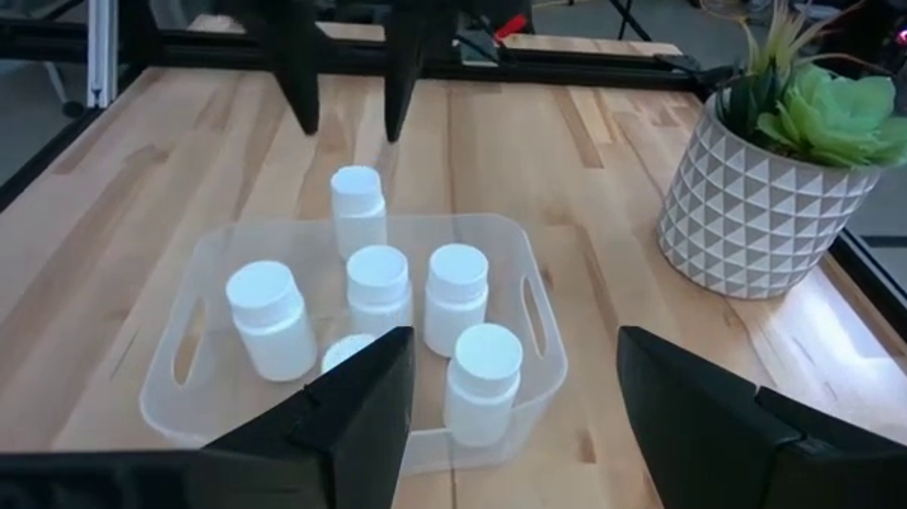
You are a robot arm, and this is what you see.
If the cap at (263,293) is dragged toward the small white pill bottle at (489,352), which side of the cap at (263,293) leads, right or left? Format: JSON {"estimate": "right"}
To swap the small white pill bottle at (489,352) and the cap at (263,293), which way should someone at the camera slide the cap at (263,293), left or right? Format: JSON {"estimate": "right"}
